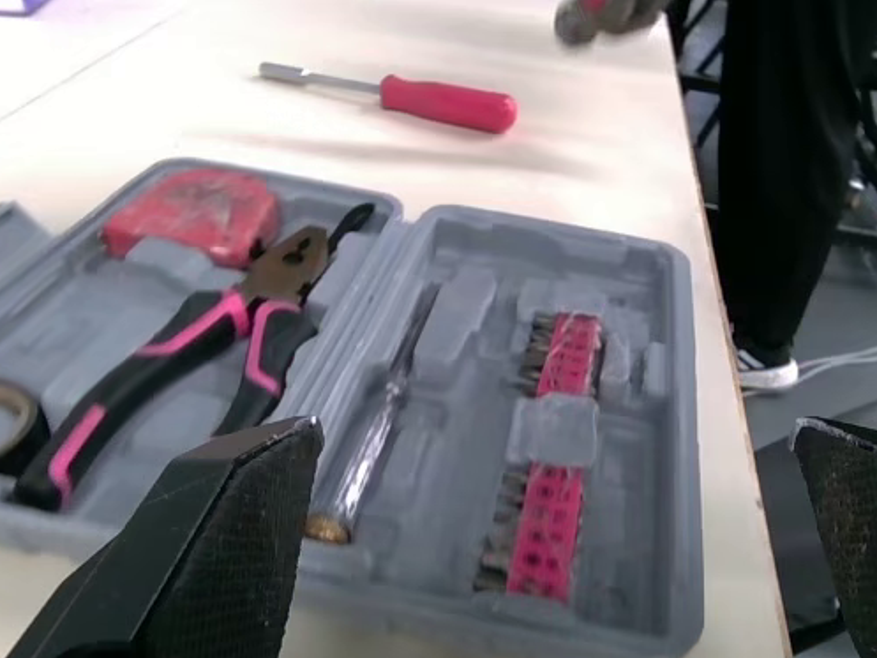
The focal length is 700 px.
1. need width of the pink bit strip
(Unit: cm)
1.7
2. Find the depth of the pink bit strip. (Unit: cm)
19.4
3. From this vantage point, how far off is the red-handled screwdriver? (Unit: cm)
42.4
